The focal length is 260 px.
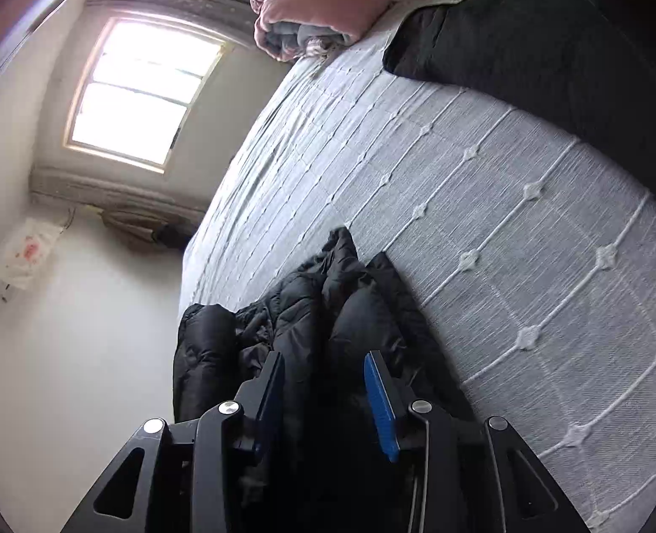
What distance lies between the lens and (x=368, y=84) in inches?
14.54

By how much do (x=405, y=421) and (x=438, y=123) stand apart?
0.918 feet

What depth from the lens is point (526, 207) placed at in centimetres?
14.2

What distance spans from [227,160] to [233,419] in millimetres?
2541

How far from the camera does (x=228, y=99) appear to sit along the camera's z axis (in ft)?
5.935

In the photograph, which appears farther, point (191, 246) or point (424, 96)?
point (191, 246)

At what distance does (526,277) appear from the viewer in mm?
134

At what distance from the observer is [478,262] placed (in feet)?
0.546

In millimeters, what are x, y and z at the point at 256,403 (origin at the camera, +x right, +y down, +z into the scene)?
(-24, 45, 75)

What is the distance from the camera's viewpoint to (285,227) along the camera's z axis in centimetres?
45.2

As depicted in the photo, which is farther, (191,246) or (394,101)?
(191,246)

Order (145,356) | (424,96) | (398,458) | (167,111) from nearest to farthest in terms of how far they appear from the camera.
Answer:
(398,458) < (424,96) < (145,356) < (167,111)

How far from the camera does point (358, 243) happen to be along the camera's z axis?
0.288 metres

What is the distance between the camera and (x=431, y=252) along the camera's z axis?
0.673 feet

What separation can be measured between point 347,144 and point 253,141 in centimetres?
79.1

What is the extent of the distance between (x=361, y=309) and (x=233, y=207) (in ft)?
2.561

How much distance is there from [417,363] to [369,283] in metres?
0.071

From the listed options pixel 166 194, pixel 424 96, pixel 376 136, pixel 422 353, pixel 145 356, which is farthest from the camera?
pixel 166 194

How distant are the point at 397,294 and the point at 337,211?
172 millimetres

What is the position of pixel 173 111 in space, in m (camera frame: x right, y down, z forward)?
(-1.433, -1.506, 1.781)

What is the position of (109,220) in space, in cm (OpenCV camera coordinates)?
(-203.4, -48.7, 173.8)

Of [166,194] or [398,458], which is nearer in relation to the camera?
[398,458]

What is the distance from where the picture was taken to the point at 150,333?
1605mm
